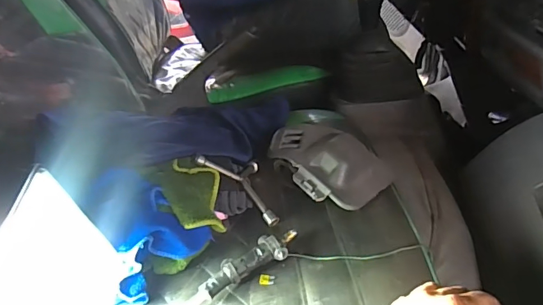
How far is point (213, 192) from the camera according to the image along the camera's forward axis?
0.55 m

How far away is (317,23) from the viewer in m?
1.06

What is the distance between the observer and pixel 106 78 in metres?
0.76

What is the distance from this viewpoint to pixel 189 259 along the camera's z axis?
53.1 cm

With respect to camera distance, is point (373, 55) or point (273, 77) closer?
point (373, 55)

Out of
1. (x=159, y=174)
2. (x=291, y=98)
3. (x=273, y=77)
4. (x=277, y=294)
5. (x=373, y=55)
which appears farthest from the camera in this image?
(x=273, y=77)

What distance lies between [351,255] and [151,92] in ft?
2.10

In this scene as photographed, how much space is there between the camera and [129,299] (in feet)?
1.63

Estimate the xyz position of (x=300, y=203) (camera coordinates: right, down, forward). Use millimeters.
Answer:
(39, 68, 587)

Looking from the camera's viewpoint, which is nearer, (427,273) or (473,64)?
(427,273)

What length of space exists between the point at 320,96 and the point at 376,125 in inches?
5.22

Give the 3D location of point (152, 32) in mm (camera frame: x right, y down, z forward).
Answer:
(-317, -320, 1171)

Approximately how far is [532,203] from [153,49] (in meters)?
0.92

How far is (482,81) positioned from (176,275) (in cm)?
96.0

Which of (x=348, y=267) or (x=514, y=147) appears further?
(x=514, y=147)

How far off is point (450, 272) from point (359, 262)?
232mm

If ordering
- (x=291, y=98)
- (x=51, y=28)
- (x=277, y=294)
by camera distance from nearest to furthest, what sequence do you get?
(x=277, y=294), (x=51, y=28), (x=291, y=98)

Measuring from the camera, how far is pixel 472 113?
1.22 m

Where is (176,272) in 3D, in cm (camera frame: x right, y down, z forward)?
(-11.4, 14.4, 52.6)

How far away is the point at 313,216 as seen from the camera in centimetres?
56.3

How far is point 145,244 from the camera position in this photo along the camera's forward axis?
0.50m

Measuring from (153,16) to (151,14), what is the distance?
0.01 metres

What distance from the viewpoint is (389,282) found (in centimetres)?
47.7
